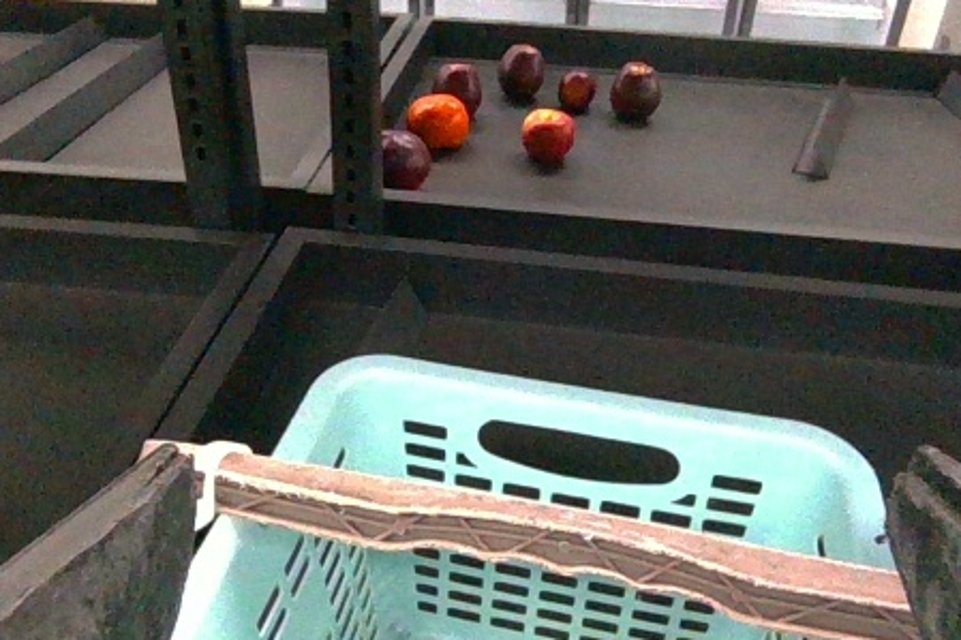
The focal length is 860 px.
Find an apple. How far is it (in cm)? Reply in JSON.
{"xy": [548, 138], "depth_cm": 118.8}
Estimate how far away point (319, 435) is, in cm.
42.4
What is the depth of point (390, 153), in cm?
106.4
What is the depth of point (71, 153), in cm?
121.6
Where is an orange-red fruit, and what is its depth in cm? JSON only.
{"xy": [437, 120], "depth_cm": 121.2}
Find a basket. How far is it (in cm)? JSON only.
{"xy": [634, 412], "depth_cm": 43.5}
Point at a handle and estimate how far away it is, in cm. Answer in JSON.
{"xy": [570, 544], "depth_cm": 25.9}
